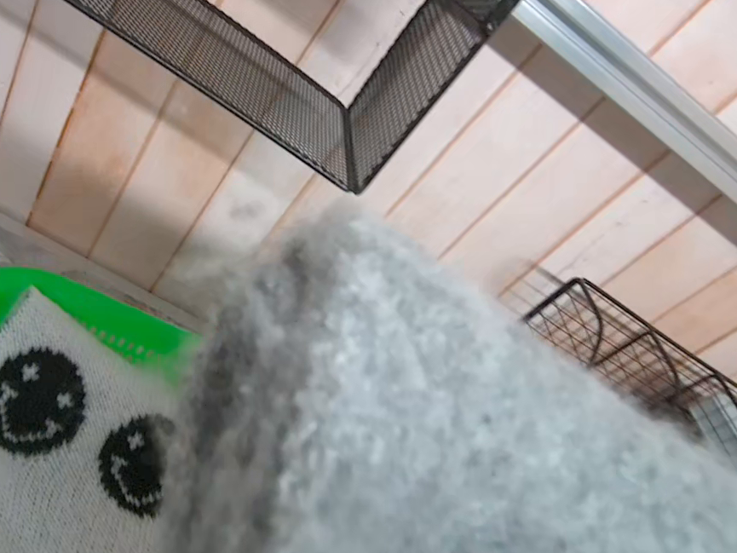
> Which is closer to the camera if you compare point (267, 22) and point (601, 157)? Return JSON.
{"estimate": "point (267, 22)"}
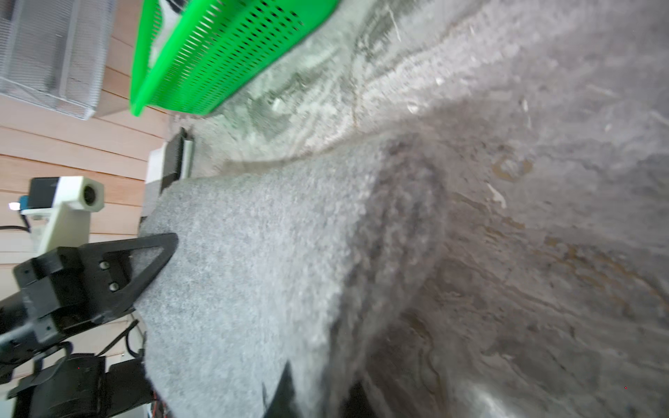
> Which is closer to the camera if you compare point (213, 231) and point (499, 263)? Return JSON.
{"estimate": "point (499, 263)"}
